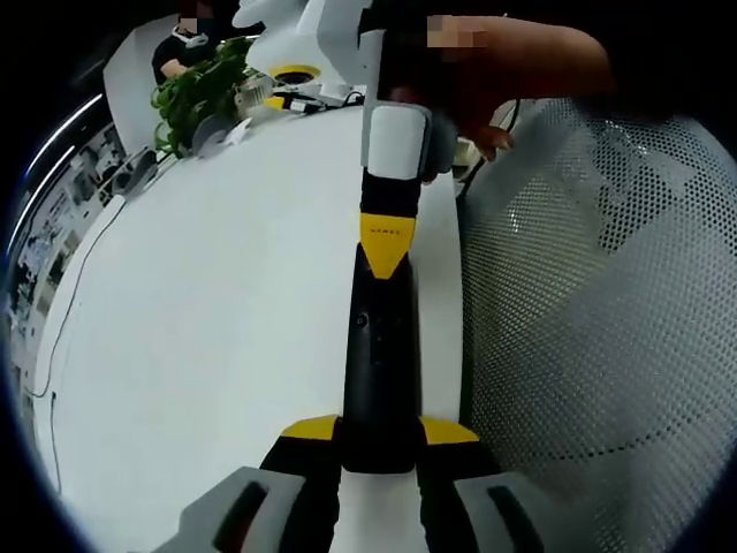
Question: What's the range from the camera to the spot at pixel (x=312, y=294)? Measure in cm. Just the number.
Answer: 16.5

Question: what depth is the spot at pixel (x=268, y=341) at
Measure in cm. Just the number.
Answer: 14.6

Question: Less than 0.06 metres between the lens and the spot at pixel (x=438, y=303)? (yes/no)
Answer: No.

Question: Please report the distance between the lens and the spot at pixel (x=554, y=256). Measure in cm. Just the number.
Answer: 11.0

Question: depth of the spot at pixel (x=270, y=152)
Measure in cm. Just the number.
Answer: 30.9

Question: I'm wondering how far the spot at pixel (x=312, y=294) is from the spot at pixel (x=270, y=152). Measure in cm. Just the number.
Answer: 29.2

